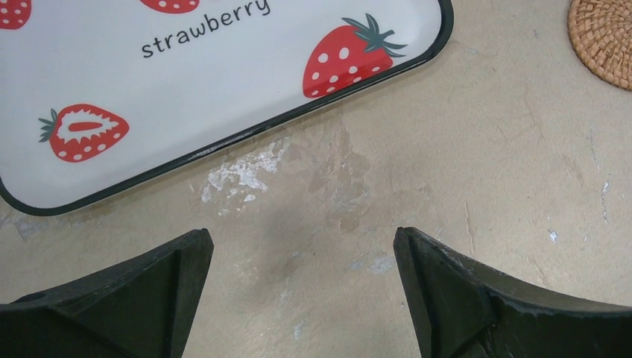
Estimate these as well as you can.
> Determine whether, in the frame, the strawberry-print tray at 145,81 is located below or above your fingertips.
In the frame, the strawberry-print tray at 145,81 is above the fingertips.
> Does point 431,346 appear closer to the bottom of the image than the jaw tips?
Yes.
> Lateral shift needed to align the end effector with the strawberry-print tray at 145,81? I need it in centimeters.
Roughly 13 centimeters left.
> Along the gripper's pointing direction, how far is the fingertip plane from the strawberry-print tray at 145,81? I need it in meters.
That'd be 0.14 meters.
